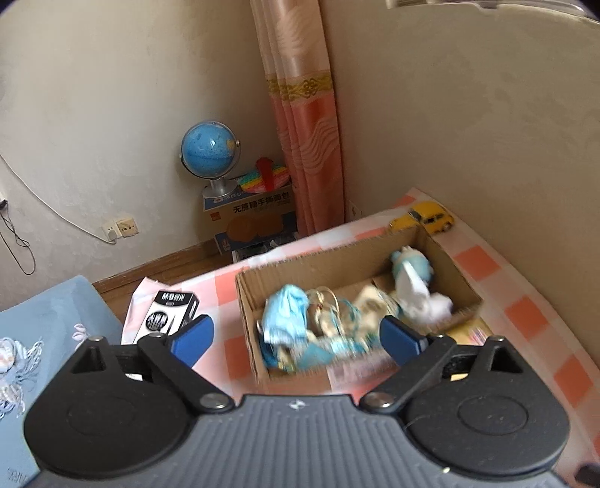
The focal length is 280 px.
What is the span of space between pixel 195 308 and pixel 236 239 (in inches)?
28.03

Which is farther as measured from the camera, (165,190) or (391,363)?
(165,190)

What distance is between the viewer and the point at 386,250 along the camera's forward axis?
332 mm

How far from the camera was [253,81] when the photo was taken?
0.941 meters

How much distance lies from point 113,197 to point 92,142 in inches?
10.56

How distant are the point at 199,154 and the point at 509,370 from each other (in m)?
0.969

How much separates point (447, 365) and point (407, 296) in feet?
0.611

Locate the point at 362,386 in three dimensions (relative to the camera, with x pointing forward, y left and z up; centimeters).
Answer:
(25.5, -6.6, -13.6)

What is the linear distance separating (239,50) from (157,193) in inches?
26.74

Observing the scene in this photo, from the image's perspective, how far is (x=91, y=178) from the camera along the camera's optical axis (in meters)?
0.917

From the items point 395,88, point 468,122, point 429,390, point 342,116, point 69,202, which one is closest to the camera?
point 429,390

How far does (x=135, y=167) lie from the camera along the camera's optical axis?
97.9 centimetres

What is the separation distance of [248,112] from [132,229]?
2.399 ft

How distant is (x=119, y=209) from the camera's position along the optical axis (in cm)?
104.8

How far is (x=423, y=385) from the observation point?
6.6cm

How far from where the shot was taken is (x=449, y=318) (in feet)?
0.736

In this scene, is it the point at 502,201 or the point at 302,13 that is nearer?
the point at 502,201

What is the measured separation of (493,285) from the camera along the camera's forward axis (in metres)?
0.308

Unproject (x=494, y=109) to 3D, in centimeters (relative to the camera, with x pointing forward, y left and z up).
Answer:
(27.2, -26.9, 19.5)

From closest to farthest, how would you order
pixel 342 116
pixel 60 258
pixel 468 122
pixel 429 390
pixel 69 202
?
pixel 429 390 < pixel 468 122 < pixel 342 116 < pixel 69 202 < pixel 60 258

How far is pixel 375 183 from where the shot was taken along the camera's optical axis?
2.282 feet

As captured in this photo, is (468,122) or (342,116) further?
(342,116)

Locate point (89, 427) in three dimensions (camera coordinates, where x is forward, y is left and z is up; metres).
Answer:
(0.039, 0.046, -0.039)
